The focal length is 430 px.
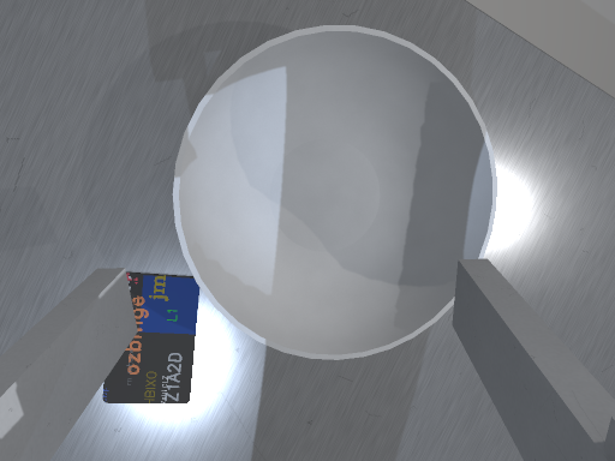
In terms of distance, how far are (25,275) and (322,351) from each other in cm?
18.2

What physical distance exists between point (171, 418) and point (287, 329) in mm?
108

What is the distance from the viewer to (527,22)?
1.17m

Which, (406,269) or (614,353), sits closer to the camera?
(406,269)

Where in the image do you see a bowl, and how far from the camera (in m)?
(334, 191), 0.284 m

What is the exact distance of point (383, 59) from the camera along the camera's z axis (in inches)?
9.61

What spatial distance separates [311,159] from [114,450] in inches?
9.01

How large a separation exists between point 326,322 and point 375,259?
55mm

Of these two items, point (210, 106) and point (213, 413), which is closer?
point (210, 106)

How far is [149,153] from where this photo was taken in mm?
264

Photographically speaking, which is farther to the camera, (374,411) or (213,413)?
(374,411)

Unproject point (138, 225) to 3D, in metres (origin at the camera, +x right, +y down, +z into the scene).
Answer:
(-0.104, -0.003, 0.268)

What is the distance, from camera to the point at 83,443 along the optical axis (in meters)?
0.28

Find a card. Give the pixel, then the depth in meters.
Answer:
(157, 342), 0.278 meters

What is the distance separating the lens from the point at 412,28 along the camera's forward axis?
283 mm

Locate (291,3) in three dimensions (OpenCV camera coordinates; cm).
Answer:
(-1.0, -14.0, 26.8)

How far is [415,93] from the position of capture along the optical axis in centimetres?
25.7

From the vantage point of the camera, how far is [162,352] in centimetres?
28.0

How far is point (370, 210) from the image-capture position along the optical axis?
11.41 inches
